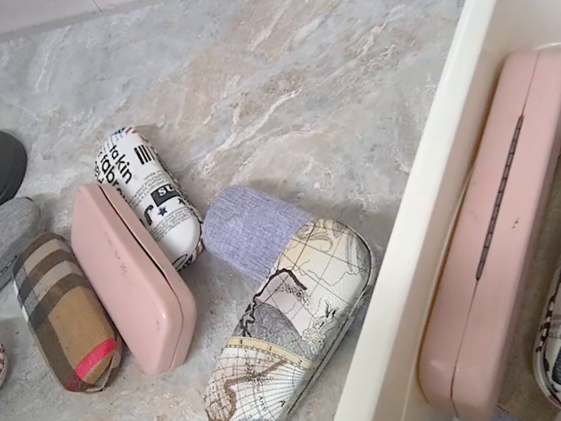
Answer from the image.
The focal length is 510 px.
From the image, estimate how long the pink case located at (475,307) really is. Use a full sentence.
The object referred to as the pink case located at (475,307) is roughly 16.2 cm long.
